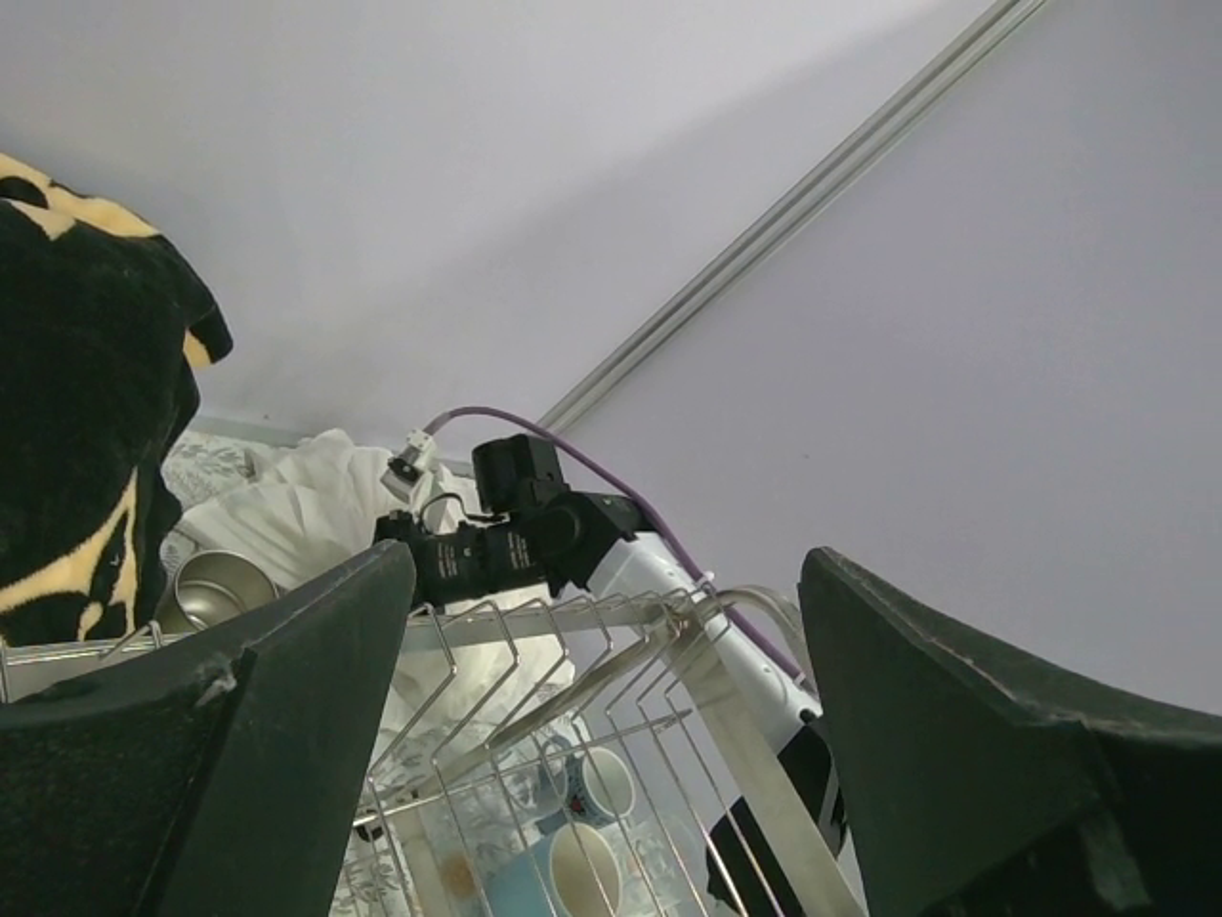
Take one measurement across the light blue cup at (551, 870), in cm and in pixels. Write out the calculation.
Real size ≈ 10.6 cm
Endpoints: (501, 870), (619, 870)
Size in the image = 619 − 501 = 118 px
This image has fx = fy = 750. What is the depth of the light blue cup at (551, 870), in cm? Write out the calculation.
Depth = focal length × real size ÷ size in the image = 750 × 10.6 ÷ 118 = 67.4 cm
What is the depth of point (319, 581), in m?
0.12
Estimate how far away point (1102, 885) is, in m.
0.06
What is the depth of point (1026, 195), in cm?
72.8
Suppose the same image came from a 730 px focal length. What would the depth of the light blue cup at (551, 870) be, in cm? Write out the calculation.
Depth = focal length × real size ÷ size in the image = 730 × 10.6 ÷ 118 = 65.6 cm
